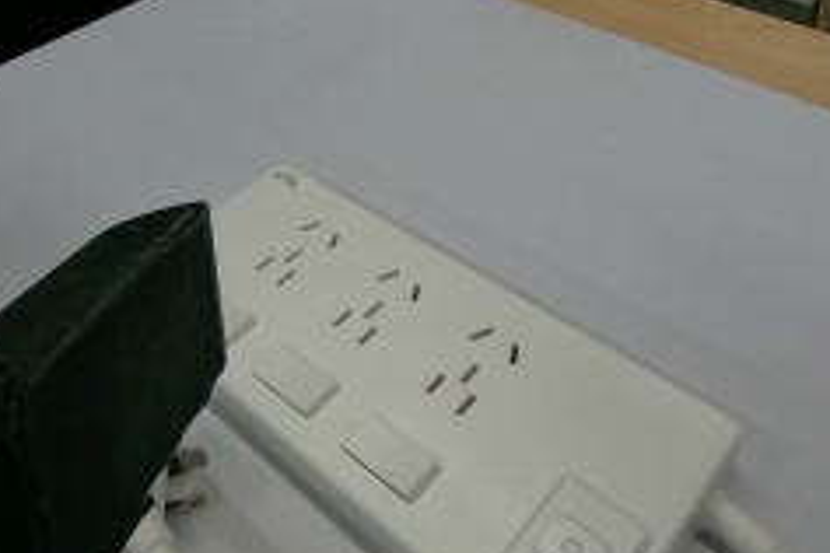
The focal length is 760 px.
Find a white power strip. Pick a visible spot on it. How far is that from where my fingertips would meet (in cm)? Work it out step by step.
Where the fingertips would meet: pixel (549, 225), depth ~ 11.2 cm
White power strip: pixel (520, 463), depth ~ 21.5 cm
Ahead = object depth - fingertip depth = 21.5 - 11.2 = 10.3 cm
Right of the fingertips ~ 0.0 cm
Down from the fingertips ~ 7.4 cm
Distance = sqrt(ahead**2 + right**2 + down**2) = sqrt(10.3**2 + 0.0**2 + 7.4**2) = 12.7 cm
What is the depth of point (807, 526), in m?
0.22
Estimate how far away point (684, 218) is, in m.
0.32
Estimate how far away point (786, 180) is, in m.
0.33
